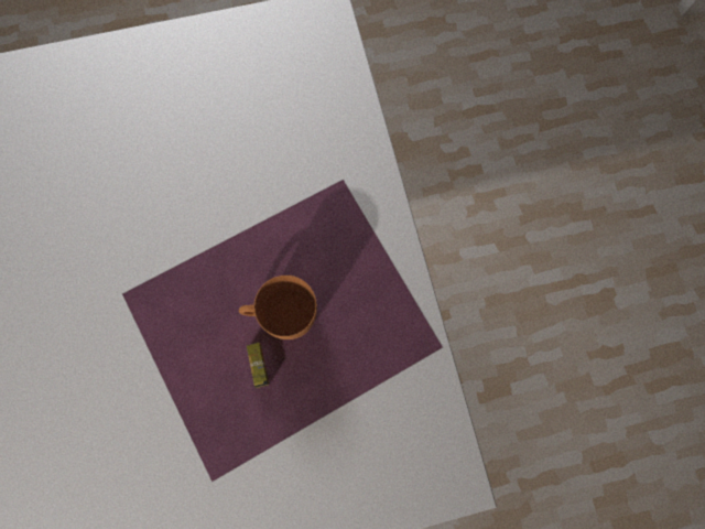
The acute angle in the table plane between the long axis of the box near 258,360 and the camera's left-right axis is 76°.
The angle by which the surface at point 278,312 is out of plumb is 90°.
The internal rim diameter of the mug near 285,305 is 8.9 cm.
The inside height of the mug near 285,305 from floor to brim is 8.4 cm.
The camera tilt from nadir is 13°.
